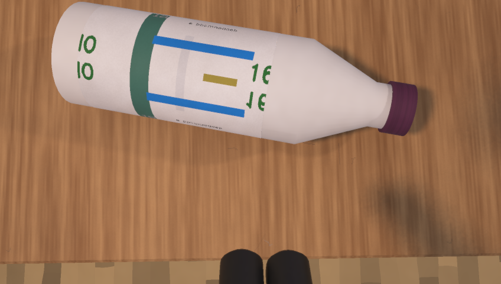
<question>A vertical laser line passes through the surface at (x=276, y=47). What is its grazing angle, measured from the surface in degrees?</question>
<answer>About 60 deg.</answer>
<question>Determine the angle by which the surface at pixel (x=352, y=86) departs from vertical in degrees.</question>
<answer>About 64 deg.</answer>
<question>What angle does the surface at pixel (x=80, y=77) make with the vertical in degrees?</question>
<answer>About 54 deg.</answer>
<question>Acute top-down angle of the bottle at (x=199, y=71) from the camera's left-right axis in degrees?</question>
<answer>About 11 deg.</answer>
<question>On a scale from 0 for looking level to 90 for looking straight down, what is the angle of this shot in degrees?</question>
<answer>About 83 deg.</answer>
